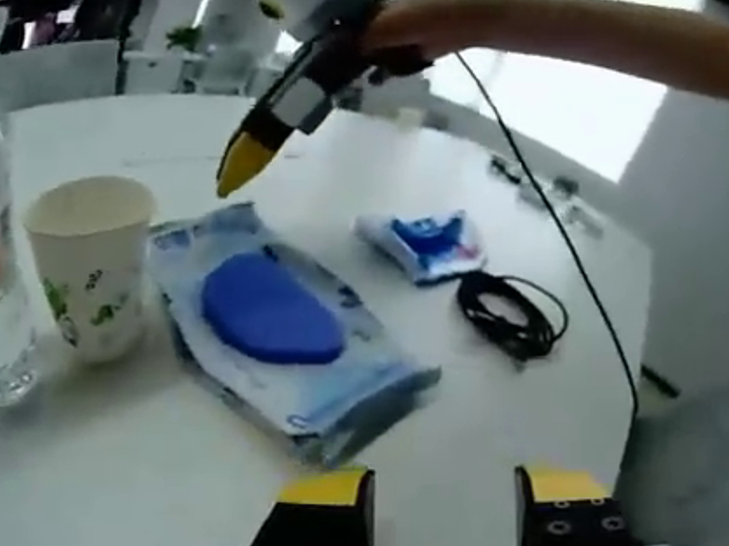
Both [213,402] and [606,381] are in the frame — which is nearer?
[213,402]

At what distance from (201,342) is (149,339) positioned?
3.7cm

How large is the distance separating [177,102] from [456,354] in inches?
34.22

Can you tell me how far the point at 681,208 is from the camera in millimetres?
1578

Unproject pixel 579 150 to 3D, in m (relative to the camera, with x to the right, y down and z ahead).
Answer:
(1.323, -0.823, 1.980)

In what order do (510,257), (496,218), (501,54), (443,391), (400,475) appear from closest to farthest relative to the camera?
(400,475), (443,391), (510,257), (496,218), (501,54)

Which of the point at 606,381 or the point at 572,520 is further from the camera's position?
the point at 606,381

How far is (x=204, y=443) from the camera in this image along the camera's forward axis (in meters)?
0.146

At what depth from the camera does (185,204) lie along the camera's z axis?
0.330 m

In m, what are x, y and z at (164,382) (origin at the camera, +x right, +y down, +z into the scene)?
(-0.107, 0.052, 0.167)

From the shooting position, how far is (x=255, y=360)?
0.635ft

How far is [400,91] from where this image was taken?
153.1 centimetres

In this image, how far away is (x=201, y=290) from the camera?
224 millimetres

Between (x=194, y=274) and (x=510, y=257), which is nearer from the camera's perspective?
(x=194, y=274)

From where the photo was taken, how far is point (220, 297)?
0.716 ft

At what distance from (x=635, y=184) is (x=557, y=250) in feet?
5.937

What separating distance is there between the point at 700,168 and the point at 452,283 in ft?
7.386

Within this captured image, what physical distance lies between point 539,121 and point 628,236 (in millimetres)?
1208

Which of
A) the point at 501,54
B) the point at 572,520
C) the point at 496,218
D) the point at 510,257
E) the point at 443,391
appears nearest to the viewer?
the point at 572,520

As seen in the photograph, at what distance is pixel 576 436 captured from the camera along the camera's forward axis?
0.210 m

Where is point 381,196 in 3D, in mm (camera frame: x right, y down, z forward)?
(21, -108, 516)

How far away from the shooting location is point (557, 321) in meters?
0.354

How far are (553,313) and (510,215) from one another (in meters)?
0.366
